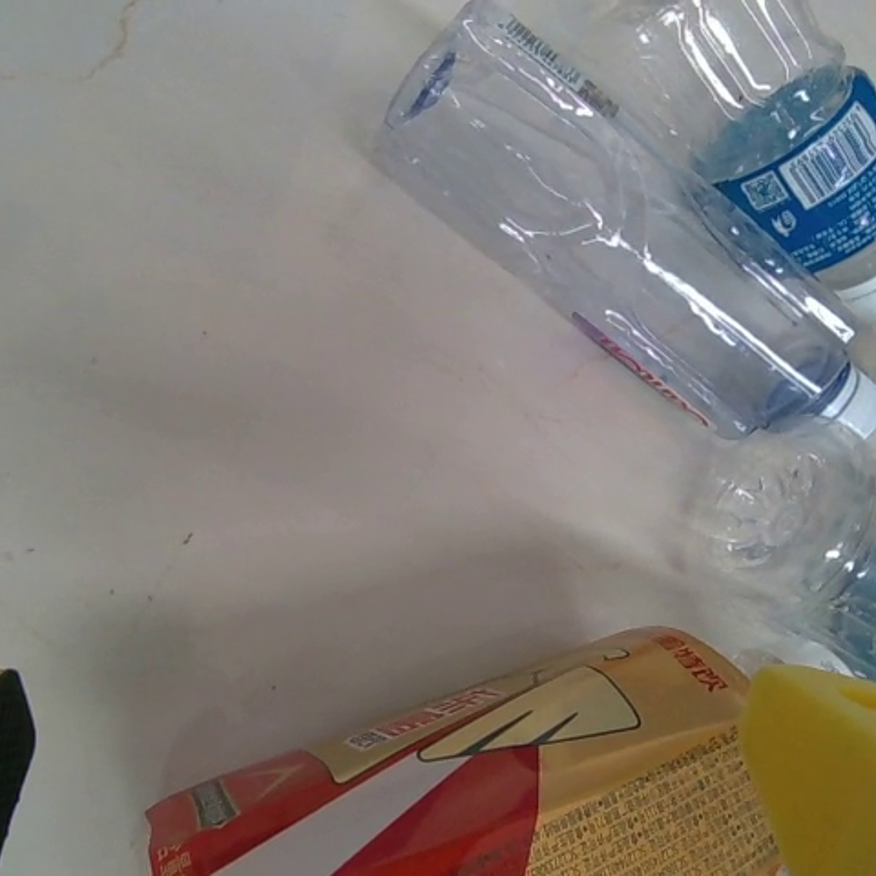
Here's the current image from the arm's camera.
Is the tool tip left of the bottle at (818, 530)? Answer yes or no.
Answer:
yes
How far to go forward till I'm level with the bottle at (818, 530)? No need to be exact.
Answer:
9 cm
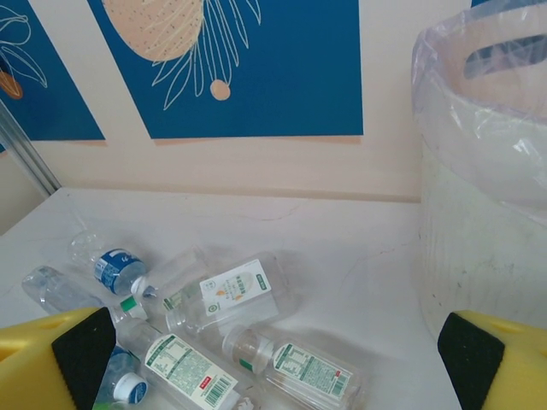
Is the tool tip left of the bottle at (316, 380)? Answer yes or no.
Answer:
yes
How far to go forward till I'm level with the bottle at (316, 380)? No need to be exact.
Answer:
14 cm
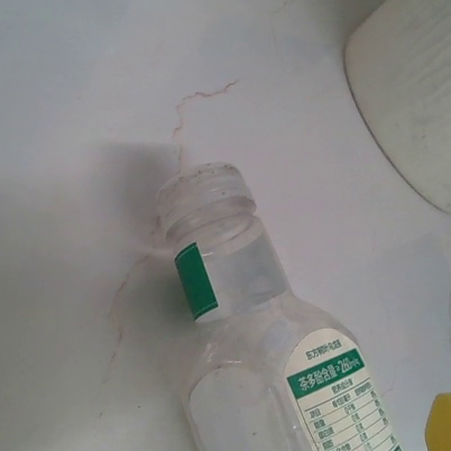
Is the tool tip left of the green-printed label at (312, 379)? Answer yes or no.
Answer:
yes
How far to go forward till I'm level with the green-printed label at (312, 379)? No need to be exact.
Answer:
4 cm
